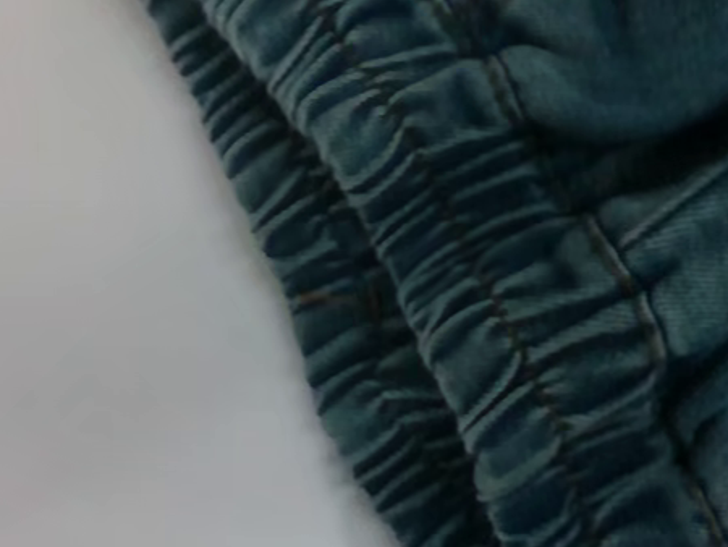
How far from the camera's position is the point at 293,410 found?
0.656 feet

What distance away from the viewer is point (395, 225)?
19.0 cm

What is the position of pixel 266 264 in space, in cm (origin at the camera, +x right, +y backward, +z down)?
(-2.0, -20.5, -0.2)

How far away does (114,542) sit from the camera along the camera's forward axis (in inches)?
7.94

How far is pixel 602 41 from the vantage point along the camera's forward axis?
193 mm

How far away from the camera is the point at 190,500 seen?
0.660ft

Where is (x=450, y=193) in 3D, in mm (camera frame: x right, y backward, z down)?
(17, -188, -15)

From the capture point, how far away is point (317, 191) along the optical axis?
0.653 ft

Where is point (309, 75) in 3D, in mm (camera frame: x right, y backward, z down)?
(-10, -193, -39)

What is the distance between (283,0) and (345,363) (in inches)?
2.86

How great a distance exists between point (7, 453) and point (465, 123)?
11.6cm

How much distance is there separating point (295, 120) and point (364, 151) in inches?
0.63

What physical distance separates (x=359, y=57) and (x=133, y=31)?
5.6 centimetres

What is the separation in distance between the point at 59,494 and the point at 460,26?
12.5 centimetres

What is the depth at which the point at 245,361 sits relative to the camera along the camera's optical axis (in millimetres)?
203

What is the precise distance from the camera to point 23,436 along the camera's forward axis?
208mm

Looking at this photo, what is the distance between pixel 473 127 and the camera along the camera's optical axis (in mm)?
189

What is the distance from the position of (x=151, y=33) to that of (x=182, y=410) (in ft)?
0.266
